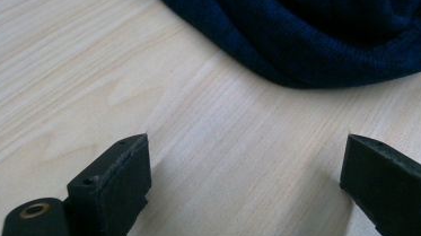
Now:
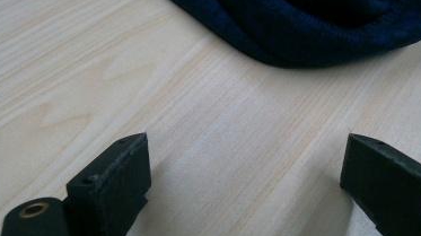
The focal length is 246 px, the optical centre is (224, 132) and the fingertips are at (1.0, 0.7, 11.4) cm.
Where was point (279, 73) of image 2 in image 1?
[295, 96]
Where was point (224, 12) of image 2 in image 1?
[236, 31]
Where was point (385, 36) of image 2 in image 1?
[413, 60]
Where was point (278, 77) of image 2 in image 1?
[295, 99]
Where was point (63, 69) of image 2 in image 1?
[65, 93]
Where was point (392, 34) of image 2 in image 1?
[420, 57]
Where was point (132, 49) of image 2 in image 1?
[138, 69]
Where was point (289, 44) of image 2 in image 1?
[308, 66]
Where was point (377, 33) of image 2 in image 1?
[404, 57]
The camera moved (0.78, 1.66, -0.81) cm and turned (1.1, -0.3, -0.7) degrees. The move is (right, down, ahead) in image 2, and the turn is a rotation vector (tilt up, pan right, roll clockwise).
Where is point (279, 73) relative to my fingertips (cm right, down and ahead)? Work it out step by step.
Match in image 1: (295, 96)
Lens distortion: small
With the camera's turn undone = (295, 96) rotated by (-1.1, 0.3, 0.7) degrees = (297, 102)
Parallax in y = 102 - 73 = 29 px
Pixels from centre = 102 - 132 = -30 px
Depth = (focal length * move down - pixels from centre * move ahead) / parallax = (246 * 1.66 - (-30) * (-0.81)) / 29 = (408.36 - 24.3) / 29 = 384.06 / 29 = 13.2 cm
Right of the camera = (x - centre x) * depth / focal length = (279 - 224) * 13.2 / 246 = 3.0 cm
Down from the camera = (y - centre y) * depth / focal length = (73 - 132) * 13.2 / 246 = -3.2 cm
From the fingertips = (right, down, depth) - fingertips = (3.0, -3.2, 13.2) - (1.0, 0.7, 11.4) = (2.0, -3.9, 1.8) cm
Between the fingers? no
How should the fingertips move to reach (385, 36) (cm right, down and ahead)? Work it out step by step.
Match in image 1: (413, 60)
Lens distortion: small
With the camera's turn undone = (413, 60) rotated by (-1.1, 0.3, 0.7) degrees = (415, 67)
Parallax in y = 67 - 36 = 31 px
Pixels from centre = 67 - 132 = -65 px
Depth = (focal length * move down - pixels from centre * move ahead) / parallax = (246 * 1.66 - (-65) * (-0.81)) / 31 = (408.36 - 52.65) / 31 = 355.71 / 31 = 11.5 cm
Right of the camera = (x - centre x) * depth / focal length = (385 - 224) * 11.5 / 246 = 7.5 cm
Down from the camera = (y - centre y) * depth / focal length = (36 - 132) * 11.5 / 246 = -4.5 cm
From the fingertips = (right, down, depth) - fingertips = (7.5, -4.5, 11.5) - (1.0, 0.7, 11.4) = (6.5, -5.2, 0.1) cm
Between the fingers? no
